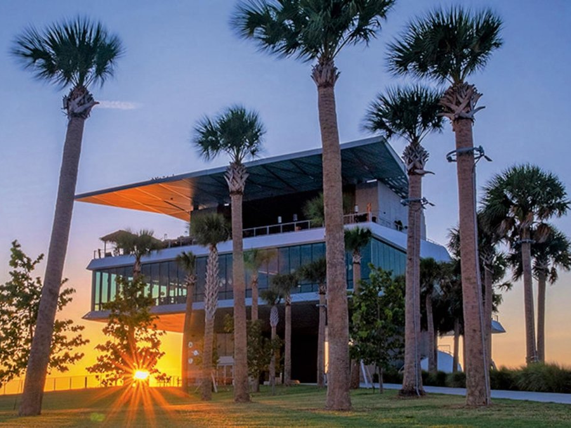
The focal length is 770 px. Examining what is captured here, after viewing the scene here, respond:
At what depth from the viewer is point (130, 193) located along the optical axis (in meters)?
61.6

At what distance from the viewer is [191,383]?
63.7 meters

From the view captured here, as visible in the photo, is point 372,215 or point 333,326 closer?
point 333,326

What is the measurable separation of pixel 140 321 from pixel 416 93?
16480mm

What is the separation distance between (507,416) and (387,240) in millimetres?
37483

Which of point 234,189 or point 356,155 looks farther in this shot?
point 356,155

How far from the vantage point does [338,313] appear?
62.5 feet

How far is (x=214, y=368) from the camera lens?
54.1 m

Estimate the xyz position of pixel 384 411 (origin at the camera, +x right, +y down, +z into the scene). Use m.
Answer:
(2.45, 4.88, 19.16)

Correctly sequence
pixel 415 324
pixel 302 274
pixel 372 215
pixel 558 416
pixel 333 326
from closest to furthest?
pixel 558 416 < pixel 333 326 < pixel 415 324 < pixel 302 274 < pixel 372 215

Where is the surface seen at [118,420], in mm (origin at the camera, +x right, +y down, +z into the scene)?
(-3850, 4784, 17658)

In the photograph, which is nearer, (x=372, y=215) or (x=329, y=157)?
(x=329, y=157)

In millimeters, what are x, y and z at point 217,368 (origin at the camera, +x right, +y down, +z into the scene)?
(-5928, 13581, 67318)

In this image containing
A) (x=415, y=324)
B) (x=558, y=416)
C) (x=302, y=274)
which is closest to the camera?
(x=558, y=416)

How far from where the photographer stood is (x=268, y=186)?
59.7m

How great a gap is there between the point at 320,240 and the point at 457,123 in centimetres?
3291

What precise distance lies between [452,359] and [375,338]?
104 feet

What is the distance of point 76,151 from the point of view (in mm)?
21347

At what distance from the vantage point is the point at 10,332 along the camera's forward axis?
28.1 metres

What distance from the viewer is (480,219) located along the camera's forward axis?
37.9 metres

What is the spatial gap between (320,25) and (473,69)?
14.6 ft

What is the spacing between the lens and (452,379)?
121ft

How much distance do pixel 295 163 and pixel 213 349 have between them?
48.3 feet
